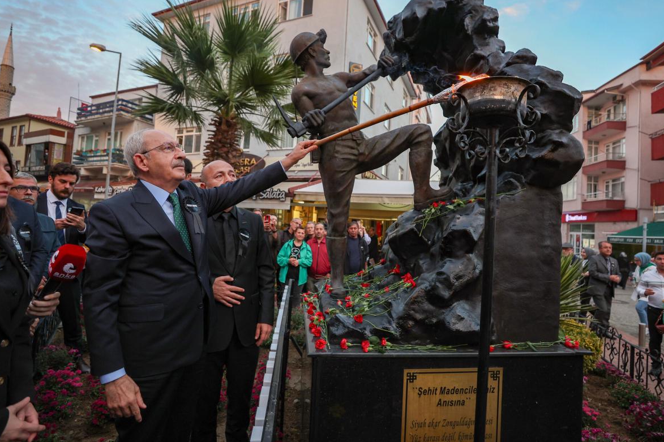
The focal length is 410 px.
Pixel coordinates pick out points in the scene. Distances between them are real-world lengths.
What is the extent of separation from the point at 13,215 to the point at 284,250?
214 inches

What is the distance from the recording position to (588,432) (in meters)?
3.65

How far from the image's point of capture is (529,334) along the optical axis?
9.82 ft

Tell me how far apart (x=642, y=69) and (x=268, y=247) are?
28961 mm

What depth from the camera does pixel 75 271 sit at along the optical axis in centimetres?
170

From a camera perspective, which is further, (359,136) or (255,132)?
(255,132)

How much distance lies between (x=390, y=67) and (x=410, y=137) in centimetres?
68

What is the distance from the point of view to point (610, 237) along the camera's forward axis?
22.6 m

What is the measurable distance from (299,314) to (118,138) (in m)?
29.6

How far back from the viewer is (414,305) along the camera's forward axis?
2847 mm

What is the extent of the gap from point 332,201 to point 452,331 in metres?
1.42

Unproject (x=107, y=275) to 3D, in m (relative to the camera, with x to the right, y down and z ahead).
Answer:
(-1.01, 0.24, 1.84)

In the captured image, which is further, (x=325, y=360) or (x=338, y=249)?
(x=338, y=249)

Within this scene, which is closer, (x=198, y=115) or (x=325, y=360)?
(x=325, y=360)

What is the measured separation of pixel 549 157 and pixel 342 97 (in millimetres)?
1604

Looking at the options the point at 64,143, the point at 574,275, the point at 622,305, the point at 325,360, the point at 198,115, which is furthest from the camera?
the point at 64,143

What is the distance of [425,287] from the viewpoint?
114 inches

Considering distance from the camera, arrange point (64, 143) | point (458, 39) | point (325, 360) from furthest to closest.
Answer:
point (64, 143) > point (458, 39) > point (325, 360)

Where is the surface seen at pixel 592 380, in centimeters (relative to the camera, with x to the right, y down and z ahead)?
(341, 209, 544)

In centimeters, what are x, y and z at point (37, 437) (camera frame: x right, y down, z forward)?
(-239, 176, 331)

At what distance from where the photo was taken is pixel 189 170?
160 inches

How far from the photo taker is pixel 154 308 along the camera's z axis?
1.93m

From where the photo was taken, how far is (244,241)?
2.93 meters
